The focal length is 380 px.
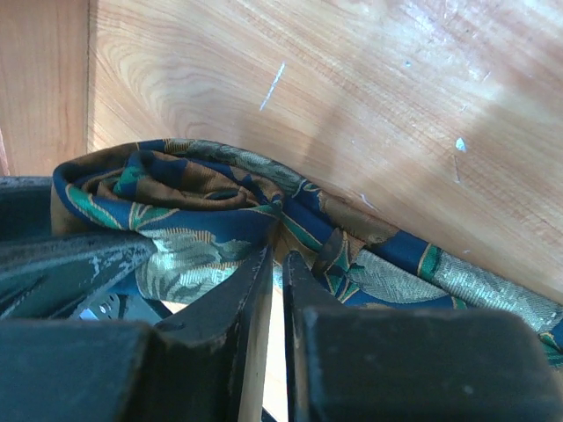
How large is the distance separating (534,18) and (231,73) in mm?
104

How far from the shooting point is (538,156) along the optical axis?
100 millimetres

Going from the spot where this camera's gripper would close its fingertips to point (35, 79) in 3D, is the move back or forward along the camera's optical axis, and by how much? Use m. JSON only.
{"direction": "forward", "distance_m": 0.046}

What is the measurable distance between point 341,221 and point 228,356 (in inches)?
3.38

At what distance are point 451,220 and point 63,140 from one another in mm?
229

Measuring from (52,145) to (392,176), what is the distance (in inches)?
8.24

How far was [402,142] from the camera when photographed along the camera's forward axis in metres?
0.12

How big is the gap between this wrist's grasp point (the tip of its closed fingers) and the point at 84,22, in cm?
15.7

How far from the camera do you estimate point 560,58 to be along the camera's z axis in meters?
0.09

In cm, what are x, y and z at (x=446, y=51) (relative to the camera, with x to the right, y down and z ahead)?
(4.6, -4.4, 10.2)

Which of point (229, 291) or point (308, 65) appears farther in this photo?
point (308, 65)

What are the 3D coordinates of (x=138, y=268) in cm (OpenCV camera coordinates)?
(-5.3, 2.2, 14.3)

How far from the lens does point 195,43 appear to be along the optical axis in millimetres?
157

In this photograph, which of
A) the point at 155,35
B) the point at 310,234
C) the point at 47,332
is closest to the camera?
the point at 47,332

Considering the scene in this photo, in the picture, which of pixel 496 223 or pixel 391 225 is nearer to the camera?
pixel 496 223

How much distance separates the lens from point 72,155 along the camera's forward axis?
0.25m

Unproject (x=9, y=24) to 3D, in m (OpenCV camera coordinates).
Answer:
(-0.120, -0.082, 0.168)

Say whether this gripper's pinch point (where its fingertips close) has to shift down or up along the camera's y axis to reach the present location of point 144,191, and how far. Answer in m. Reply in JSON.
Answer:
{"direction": "up", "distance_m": 0.024}

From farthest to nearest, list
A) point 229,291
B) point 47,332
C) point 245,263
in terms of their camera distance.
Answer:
point 245,263, point 229,291, point 47,332

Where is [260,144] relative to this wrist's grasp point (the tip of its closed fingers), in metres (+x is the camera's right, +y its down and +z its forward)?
(-0.007, -0.045, 0.010)

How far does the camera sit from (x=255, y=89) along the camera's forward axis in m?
0.15

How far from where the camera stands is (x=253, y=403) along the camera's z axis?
0.331 feet

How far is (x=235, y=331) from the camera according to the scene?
2.89 inches

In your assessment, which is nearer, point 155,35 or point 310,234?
point 310,234

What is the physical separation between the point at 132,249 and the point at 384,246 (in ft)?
0.29

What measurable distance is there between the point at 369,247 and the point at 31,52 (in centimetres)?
18.3

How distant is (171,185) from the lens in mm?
141
